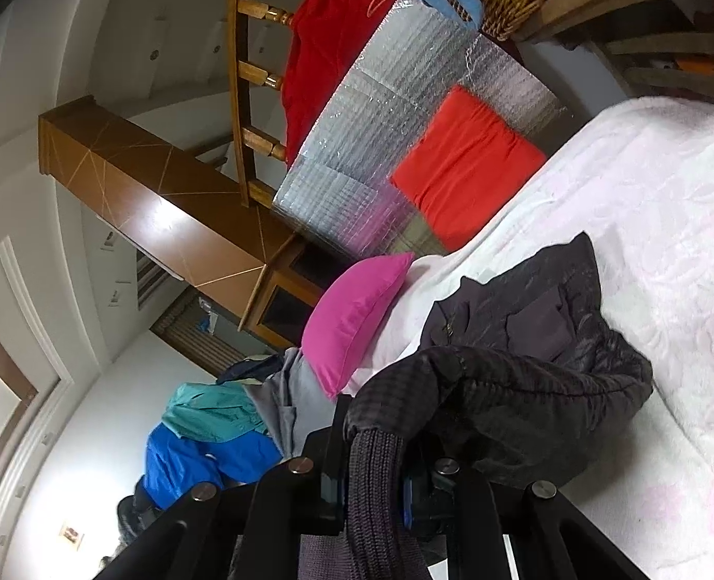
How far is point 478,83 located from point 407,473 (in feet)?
3.281

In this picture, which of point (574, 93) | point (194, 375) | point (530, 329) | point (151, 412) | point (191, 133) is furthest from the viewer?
point (194, 375)

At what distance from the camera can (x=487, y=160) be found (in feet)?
2.420

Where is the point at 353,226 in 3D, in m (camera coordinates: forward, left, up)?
(1.234, 0.015, 0.246)

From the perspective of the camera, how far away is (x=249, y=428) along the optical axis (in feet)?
3.205

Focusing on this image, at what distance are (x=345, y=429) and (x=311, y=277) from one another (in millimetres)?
1178

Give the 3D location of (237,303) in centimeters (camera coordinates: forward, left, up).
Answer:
(141.1, 55.5, -5.6)

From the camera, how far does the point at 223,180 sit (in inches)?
56.13

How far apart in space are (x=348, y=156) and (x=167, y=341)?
17.323 feet

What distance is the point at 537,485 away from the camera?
0.064 m

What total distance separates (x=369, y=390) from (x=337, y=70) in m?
1.047

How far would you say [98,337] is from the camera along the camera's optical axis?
3.568 metres

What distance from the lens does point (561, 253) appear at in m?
0.354

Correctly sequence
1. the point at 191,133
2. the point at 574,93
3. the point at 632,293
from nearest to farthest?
1. the point at 632,293
2. the point at 574,93
3. the point at 191,133

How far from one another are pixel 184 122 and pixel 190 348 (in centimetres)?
372.3

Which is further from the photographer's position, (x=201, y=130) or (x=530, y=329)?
(x=201, y=130)

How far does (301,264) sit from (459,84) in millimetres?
885

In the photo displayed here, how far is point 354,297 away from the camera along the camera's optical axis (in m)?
0.766

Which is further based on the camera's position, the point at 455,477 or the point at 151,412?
the point at 151,412

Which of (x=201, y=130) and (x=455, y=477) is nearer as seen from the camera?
(x=455, y=477)

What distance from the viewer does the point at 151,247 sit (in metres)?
1.411

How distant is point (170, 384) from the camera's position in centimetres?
439.2

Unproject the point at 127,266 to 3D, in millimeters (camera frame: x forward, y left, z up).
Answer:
(3767, 3320, 424)
